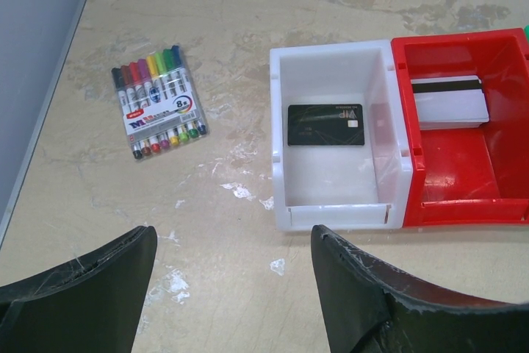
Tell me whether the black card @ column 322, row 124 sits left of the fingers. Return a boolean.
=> False
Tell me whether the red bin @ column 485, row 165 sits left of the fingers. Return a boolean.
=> False
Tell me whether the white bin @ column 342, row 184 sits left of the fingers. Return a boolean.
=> False
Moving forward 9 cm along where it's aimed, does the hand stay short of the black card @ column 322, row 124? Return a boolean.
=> True
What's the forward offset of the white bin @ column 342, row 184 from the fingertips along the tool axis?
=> Approx. 0.150 m
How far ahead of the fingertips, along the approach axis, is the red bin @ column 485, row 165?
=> Approx. 0.154 m
